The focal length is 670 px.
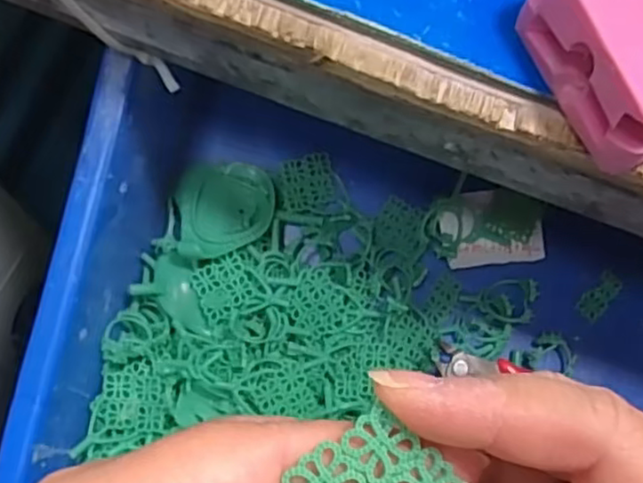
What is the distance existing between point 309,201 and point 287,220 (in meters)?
0.015

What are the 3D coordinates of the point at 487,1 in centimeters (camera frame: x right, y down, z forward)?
(5.1, -7.1, 21.6)

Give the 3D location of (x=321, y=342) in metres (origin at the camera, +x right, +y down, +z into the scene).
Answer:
(0.001, 0.049, 0.319)

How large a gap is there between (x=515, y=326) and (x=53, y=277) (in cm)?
20.9

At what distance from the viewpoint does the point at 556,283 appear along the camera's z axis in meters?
0.331

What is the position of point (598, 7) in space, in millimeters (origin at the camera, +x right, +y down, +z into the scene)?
(73, -60, 185)

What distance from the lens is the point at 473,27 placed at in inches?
8.41

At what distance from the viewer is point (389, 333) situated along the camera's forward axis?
32.3cm

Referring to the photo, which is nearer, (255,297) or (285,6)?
(285,6)

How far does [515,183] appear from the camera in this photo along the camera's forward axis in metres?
0.248

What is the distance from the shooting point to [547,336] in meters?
0.319

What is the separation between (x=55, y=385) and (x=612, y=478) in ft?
0.737

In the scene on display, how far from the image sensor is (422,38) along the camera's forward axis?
0.695 ft

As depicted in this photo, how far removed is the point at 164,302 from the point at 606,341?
0.217m

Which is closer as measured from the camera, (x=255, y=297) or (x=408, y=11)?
(x=408, y=11)

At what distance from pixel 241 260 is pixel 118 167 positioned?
0.071 metres

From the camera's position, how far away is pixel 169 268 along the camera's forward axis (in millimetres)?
325

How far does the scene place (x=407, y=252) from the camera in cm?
33.2

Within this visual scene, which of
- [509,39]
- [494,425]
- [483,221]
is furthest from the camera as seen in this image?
[483,221]

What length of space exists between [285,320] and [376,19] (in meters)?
0.150

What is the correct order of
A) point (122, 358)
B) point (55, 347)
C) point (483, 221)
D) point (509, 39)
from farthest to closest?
point (483, 221) → point (122, 358) → point (55, 347) → point (509, 39)

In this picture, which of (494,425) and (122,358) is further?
(122,358)

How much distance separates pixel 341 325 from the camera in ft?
1.055
